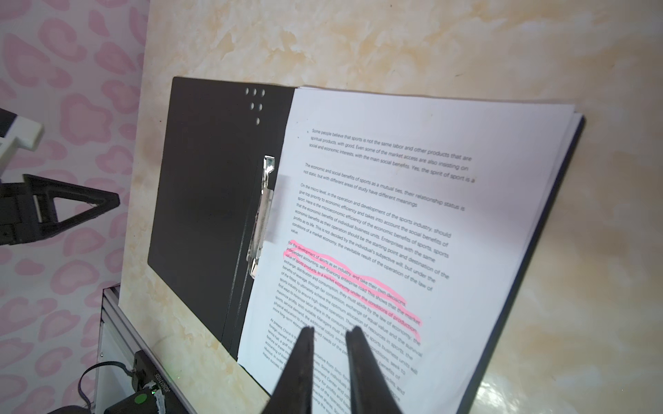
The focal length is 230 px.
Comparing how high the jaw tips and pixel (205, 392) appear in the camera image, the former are higher.
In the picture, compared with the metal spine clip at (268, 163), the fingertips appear lower.
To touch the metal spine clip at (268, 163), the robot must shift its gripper 64 mm to the left, 13 mm up and 190 mm forward.
